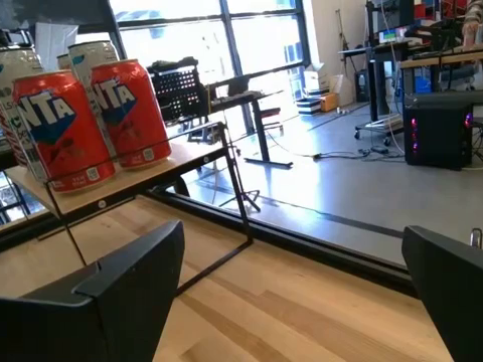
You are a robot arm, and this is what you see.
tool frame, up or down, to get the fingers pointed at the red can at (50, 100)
Up
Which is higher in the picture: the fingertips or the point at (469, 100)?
The point at (469, 100)
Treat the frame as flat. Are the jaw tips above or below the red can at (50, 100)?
Below
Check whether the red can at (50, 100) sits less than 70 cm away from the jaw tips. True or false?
True
